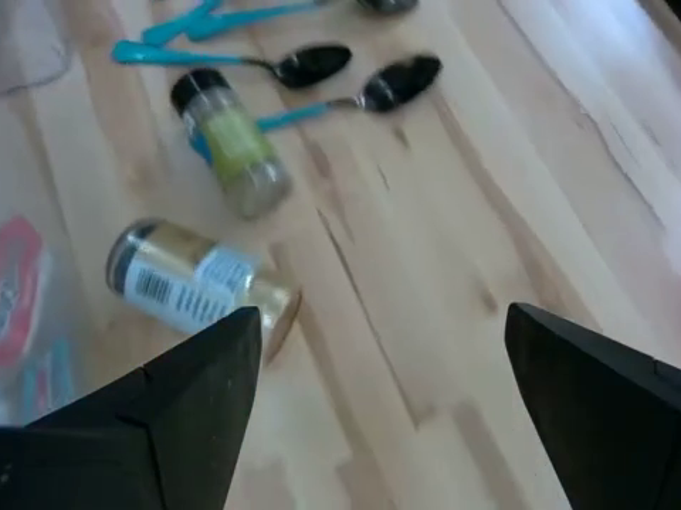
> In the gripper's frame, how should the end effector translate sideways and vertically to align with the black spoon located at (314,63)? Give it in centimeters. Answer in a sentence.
Aligning the claw with the black spoon located at (314,63) in the end effector's frame takes 3.9cm to the left and 7.0cm up.
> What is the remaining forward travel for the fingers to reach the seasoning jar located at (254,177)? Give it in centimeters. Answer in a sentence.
In the pointing direction, the distance still to close between the jaws and the seasoning jar located at (254,177) is 21.7cm.
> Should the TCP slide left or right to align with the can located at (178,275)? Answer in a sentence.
For alignment with the can located at (178,275), the direction of travel is left.
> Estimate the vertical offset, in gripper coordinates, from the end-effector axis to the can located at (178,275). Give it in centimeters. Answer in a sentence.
In the gripper's frame, the vertical correction needed to align with the can located at (178,275) is 5.4cm down.
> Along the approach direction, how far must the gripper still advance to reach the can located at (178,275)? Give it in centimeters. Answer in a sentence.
Projected onto the approach axis, the distance from the fingertips to the can located at (178,275) comes to 16.2cm.
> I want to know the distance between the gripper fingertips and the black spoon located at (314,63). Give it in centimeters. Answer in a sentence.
Measured at the fingertips, my distance to the black spoon located at (314,63) is 31.2cm.
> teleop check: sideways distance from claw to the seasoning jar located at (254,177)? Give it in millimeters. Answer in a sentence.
The lateral offset of the seasoning jar located at (254,177) from the gripper fingertips is 75mm to the left.
